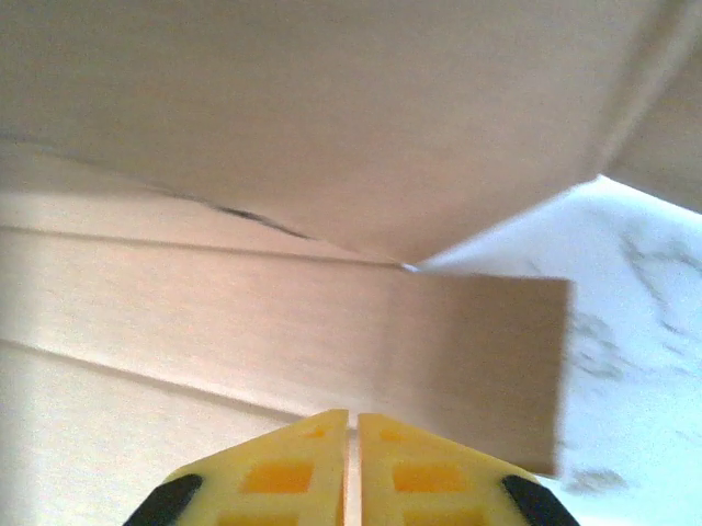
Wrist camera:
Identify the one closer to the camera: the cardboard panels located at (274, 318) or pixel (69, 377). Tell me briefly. the cardboard panels located at (274, 318)
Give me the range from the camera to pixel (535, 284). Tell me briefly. Somewhere near 0.115m.
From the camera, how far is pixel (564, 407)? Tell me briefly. Approximately 0.109m.
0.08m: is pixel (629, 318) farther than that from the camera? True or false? True
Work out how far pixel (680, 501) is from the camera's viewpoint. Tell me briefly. Estimated at 0.098m.
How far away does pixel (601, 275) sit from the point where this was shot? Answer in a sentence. The camera is 0.110m from pixel (601, 275).
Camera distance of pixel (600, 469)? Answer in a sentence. That's 0.104m.
